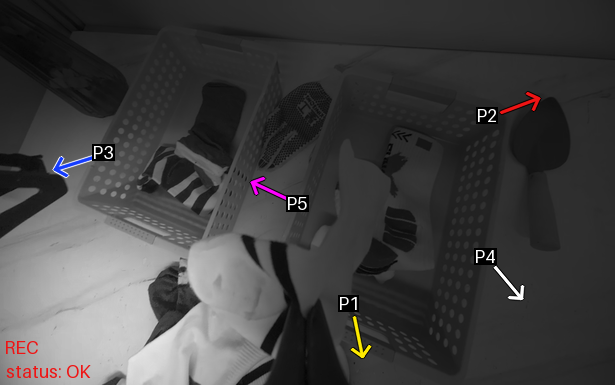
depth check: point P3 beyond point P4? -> yes
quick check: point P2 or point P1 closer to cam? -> point P1
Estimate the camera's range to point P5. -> 0.362 m
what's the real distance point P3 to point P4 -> 0.794 m
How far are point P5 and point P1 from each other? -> 0.285 m
